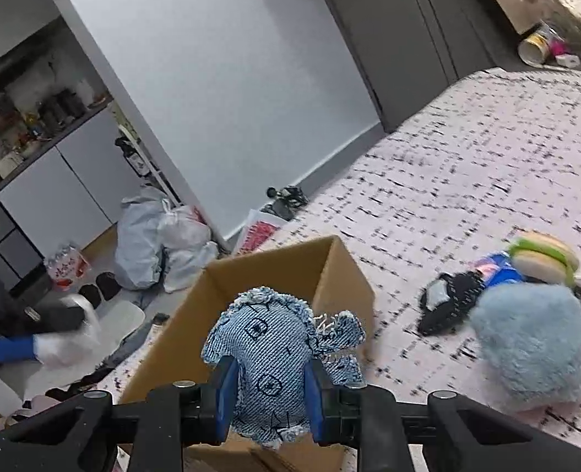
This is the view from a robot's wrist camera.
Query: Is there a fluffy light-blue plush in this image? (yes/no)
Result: Yes.
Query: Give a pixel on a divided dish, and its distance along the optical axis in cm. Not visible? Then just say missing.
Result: missing
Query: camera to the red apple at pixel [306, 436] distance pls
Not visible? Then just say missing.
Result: missing
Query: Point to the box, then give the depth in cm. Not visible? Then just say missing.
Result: [342, 278], 31.3 centimetres
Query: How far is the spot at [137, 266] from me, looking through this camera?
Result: Around 154.2 centimetres.
